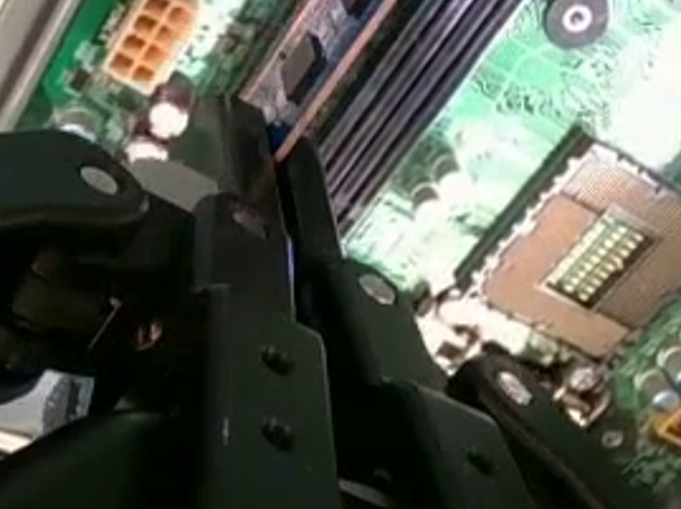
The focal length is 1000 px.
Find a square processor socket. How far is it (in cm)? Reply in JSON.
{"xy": [606, 246], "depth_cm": 20.6}
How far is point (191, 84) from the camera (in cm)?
18.3
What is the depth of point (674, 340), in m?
0.22
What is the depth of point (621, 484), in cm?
10.9
